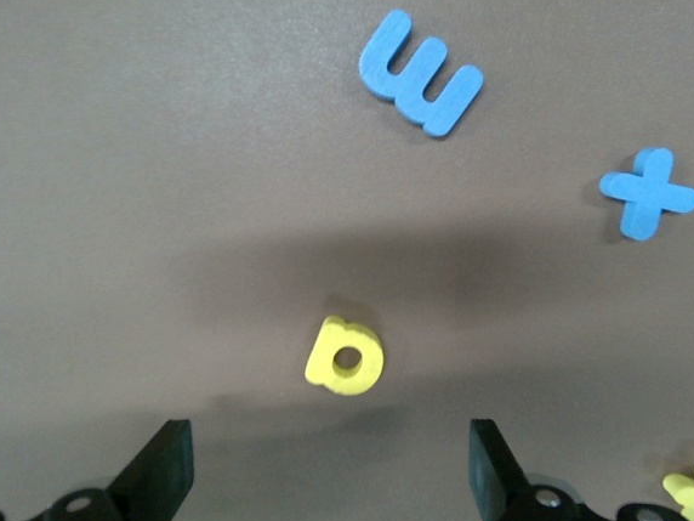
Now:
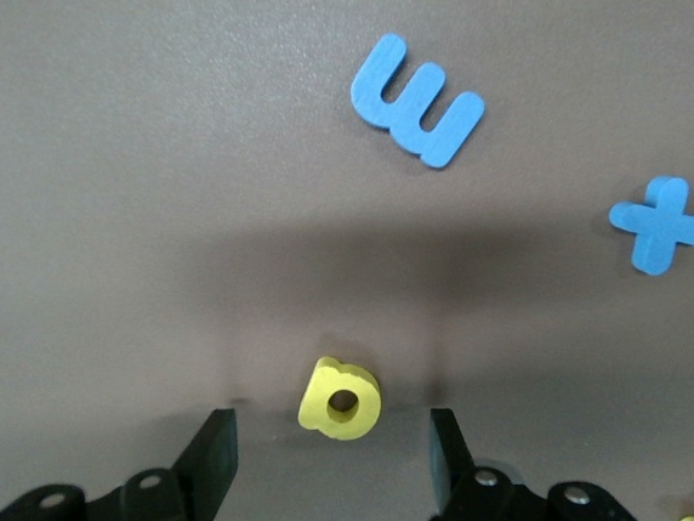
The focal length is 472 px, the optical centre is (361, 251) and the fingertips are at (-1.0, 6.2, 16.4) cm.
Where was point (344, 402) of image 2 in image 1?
[348, 359]
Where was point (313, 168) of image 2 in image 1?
[323, 137]
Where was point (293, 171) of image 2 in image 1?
[303, 140]
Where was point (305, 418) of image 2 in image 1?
[311, 373]
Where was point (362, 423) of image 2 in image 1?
[365, 378]
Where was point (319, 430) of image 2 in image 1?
[325, 385]
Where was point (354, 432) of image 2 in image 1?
[358, 387]
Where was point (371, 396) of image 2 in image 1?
[375, 353]
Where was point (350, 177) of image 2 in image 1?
[357, 146]
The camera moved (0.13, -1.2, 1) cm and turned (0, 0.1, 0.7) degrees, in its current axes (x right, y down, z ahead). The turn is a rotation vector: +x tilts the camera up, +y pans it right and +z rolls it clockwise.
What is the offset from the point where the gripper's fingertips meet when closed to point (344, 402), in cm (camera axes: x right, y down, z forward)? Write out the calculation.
Match in image 1: (348, 359)
Lens distortion: small
With the camera's turn undone = (348, 359) rotated by (0, -0.1, -0.7) degrees = (348, 359)
Shift in y = 359 - 402 = -43 px
Pixels from centre = 359 - 251 = 108 px
Depth = (focal length · move down - pixels from centre · move ahead) / shift = (472 · (-1.2) - 108 · 1) / (-43) = (-566.4 - 108) / (-43) = -674.4 / (-43) = 15.7 cm
Right of the camera = (x - centre x) · depth / focal length = (344 - 361) · 15.7 / 472 = -0.6 cm
Down from the camera = (y - centre y) · depth / focal length = (402 - 251) · 15.7 / 472 = 5.0 cm
Offset = (right, down, depth) - fingertips = (-0.6, 5.0, 15.7) - (-1.0, 6.2, 16.4) = (0.4, -1.2, -0.7) cm
Between the fingers? maybe
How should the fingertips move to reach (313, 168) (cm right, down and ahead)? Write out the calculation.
Match in image 1: (323, 137)
Lens distortion: small
With the camera's turn undone = (323, 137) rotated by (0, -0.1, -0.7) degrees = (321, 137)
Shift in y = 137 - 168 = -31 px
Pixels from centre = 137 - 251 = -114 px
Depth = (focal length · move down - pixels from centre · move ahead) / shift = (472 · (-1.2) - (-114) · 1) / (-31) = (-566.4 - (-114)) / (-31) = -452.4 / (-31) = 14.6 cm
Right of the camera = (x - centre x) · depth / focal length = (313 - 361) · 14.6 / 472 = -1.5 cm
Down from the camera = (y - centre y) · depth / focal length = (168 - 251) · 14.6 / 472 = -2.6 cm
Offset = (right, down, depth) - fingertips = (-1.5, -2.6, 14.6) - (-1.0, 6.2, 16.4) = (-0.5, -8.8, -1.8) cm
Between the fingers? no
